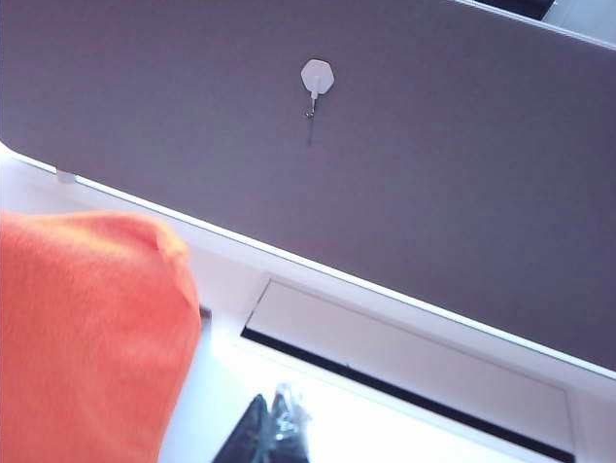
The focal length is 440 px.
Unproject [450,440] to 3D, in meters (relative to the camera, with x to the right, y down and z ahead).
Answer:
(0.145, 0.212, 0.452)

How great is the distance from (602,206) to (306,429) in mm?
351

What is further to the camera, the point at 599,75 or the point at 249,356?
the point at 249,356

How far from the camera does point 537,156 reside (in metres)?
0.402

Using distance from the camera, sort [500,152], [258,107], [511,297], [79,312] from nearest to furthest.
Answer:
[79,312], [500,152], [258,107], [511,297]

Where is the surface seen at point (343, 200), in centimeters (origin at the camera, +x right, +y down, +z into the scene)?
(4.0, -3.4, 49.5)

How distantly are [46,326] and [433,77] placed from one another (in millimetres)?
347

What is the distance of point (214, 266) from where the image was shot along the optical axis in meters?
0.559

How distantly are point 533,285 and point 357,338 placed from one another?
20.6 centimetres

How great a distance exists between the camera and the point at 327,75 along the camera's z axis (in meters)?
0.413

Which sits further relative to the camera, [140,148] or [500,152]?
[140,148]

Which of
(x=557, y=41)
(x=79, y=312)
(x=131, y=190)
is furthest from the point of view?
(x=131, y=190)

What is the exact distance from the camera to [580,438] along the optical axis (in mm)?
484

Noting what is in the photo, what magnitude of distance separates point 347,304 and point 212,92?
29.4 centimetres

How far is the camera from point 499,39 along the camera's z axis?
0.354m

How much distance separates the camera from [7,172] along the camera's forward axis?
1.976 ft

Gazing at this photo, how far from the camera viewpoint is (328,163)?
0.472 meters

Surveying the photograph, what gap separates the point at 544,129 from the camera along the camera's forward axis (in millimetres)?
386

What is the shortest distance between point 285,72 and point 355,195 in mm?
149

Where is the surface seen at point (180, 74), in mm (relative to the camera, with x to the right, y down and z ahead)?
(-132, -162, 460)

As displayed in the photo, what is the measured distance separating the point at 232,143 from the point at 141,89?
0.371 feet

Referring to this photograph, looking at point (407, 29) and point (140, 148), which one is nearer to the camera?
point (407, 29)

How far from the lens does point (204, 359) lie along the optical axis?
1.516 ft
